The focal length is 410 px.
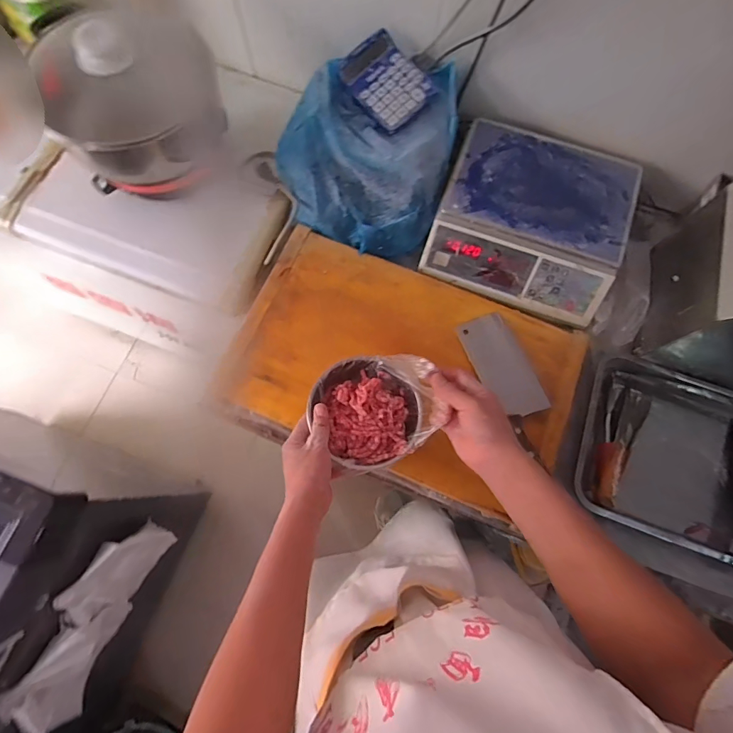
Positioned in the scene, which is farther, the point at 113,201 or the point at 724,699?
the point at 113,201

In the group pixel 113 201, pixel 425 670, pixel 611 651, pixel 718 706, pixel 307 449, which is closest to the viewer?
pixel 718 706

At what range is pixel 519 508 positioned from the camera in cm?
46.6

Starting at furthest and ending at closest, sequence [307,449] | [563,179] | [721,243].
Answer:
[563,179] → [721,243] → [307,449]

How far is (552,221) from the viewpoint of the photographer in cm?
72.6

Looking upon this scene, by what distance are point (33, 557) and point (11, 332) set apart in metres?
1.369

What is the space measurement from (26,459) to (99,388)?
34.5 cm

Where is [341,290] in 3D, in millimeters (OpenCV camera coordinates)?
(-46, -143, 758)

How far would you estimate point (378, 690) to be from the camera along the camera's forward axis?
0.336m

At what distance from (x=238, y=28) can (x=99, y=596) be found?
3.965 ft

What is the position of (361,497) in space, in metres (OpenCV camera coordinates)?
(-0.017, 0.477, 1.474)

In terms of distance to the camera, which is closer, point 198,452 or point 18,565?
point 18,565

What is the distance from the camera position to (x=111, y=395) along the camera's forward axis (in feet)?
5.167

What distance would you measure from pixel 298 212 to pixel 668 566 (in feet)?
2.916

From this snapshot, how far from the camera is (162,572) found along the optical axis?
51.88 inches

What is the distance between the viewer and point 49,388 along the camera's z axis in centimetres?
158.8

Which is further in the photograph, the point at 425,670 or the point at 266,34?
the point at 266,34

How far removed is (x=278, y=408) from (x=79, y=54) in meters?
0.604

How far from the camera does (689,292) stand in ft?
2.234

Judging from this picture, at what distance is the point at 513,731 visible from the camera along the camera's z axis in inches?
9.40

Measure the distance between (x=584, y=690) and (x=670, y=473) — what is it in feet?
2.090

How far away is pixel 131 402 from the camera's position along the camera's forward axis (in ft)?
5.148

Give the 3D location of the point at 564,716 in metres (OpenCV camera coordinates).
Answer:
(0.119, 0.210, 0.243)
